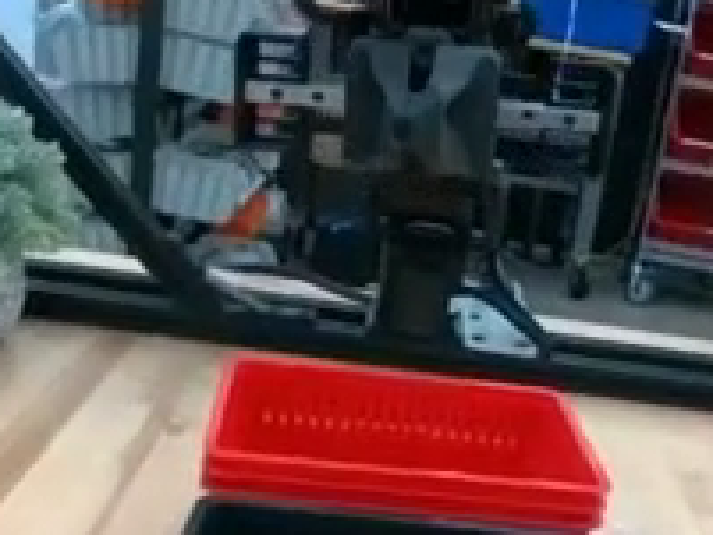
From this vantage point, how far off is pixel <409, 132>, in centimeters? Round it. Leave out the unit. 50
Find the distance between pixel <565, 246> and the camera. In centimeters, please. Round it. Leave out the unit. 463
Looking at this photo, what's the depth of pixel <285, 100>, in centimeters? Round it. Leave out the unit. 59
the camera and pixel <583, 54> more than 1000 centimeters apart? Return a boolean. false
